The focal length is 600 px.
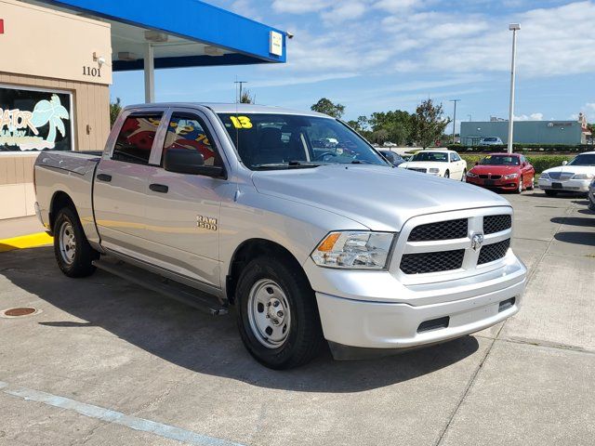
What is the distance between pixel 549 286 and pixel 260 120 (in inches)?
164

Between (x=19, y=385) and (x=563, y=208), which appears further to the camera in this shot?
(x=563, y=208)

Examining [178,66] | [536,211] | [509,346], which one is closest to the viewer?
[509,346]

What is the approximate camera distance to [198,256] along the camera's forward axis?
16.2ft

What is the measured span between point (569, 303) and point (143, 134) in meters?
4.76

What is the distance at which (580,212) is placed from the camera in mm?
15211

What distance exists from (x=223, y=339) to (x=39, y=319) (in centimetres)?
186

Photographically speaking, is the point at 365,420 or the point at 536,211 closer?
the point at 365,420

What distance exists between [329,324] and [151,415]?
125 centimetres

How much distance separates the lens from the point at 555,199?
1939cm

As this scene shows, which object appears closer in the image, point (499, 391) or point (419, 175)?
point (499, 391)

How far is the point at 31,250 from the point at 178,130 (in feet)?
15.5

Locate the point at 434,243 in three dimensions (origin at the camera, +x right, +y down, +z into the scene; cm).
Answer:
(91, 14, 398)

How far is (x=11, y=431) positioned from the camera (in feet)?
11.4

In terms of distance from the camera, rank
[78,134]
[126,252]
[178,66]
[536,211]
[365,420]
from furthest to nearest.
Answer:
1. [178,66]
2. [536,211]
3. [78,134]
4. [126,252]
5. [365,420]

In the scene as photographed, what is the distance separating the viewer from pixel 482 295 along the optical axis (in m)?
4.19

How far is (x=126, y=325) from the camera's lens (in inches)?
214

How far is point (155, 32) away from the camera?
1600 cm

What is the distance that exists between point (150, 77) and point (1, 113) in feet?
25.0

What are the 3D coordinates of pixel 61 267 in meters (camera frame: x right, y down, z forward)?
(-2.86, 0.54, 7.24)

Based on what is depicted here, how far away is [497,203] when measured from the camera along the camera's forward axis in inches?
177

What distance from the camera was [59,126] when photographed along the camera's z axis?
12.0m

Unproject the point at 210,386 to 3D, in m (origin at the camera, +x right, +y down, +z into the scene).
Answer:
(-0.60, 1.14, 4.15)
